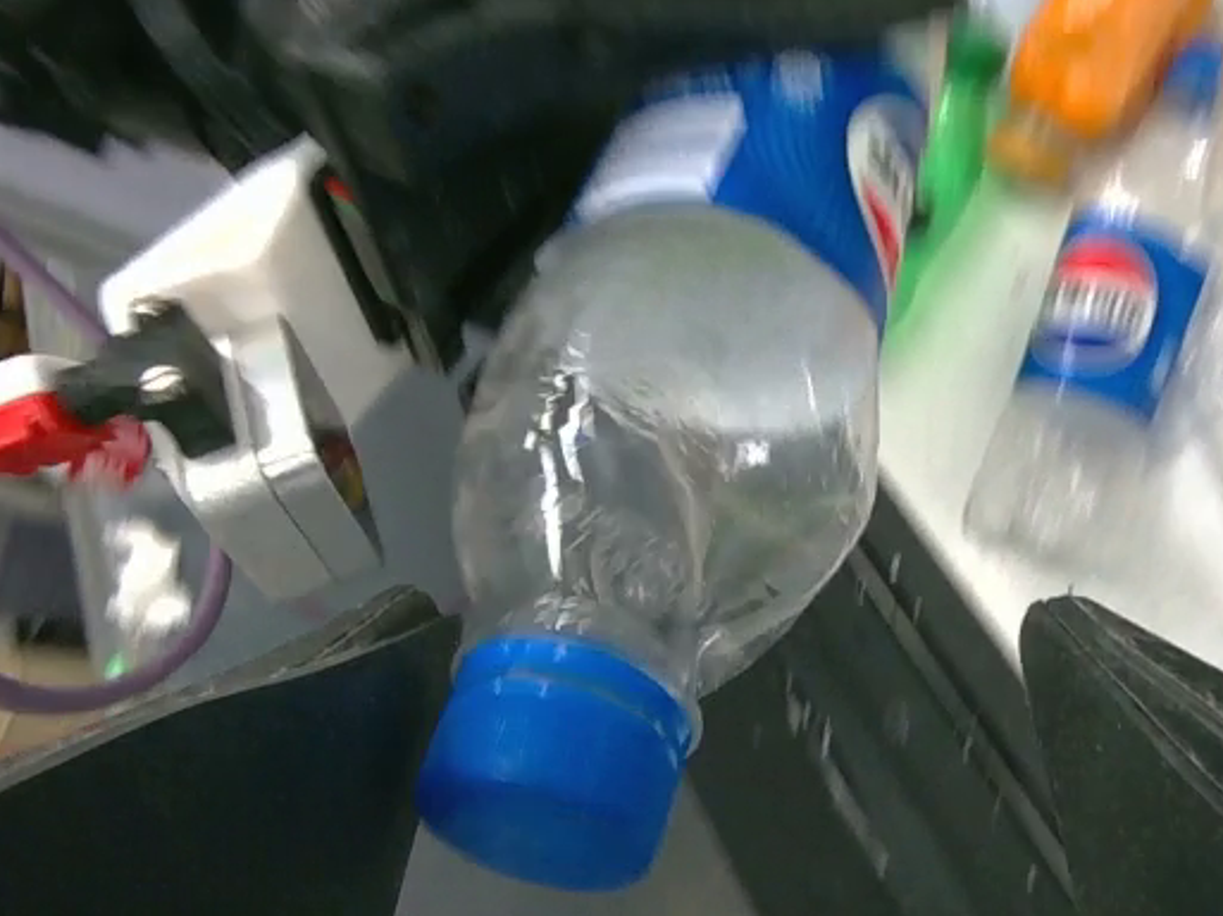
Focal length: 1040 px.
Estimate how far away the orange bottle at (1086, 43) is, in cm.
45.1
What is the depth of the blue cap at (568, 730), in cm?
12.0
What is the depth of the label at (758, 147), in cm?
20.4
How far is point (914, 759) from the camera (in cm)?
46.0
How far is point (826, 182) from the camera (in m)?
0.186
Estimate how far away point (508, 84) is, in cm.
18.8
